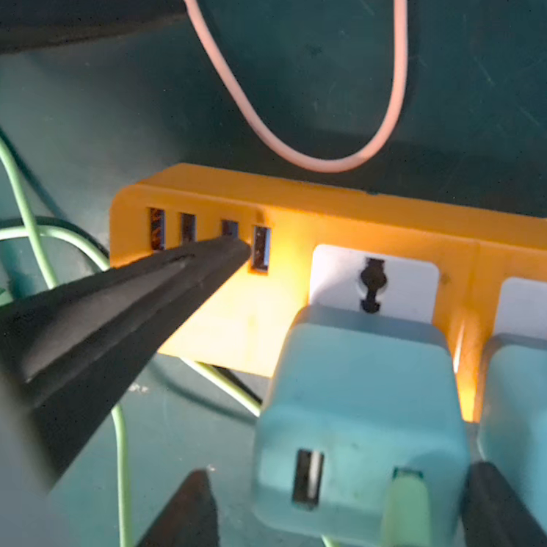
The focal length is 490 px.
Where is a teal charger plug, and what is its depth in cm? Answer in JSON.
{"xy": [359, 419], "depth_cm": 9.4}
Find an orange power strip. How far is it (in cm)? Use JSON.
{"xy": [486, 247], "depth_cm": 12.3}
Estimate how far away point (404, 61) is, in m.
0.148
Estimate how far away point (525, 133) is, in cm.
14.8
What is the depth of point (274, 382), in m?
0.103
